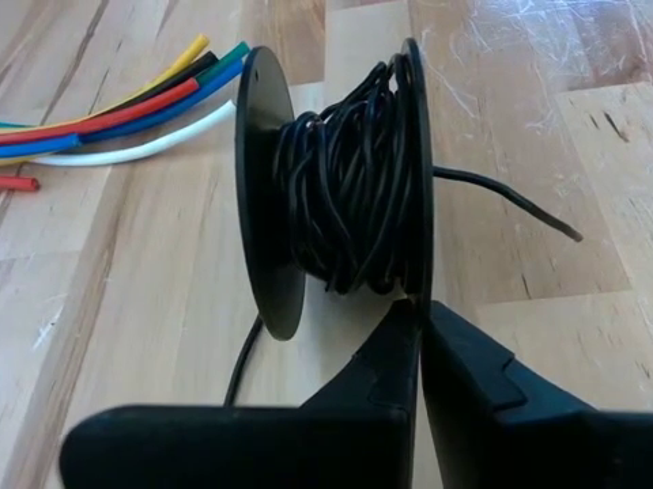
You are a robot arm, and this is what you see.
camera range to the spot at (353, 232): 10 cm
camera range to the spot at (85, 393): 13 cm
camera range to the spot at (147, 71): 22 cm
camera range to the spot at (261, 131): 10 cm
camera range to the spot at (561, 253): 12 cm
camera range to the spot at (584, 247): 12 cm
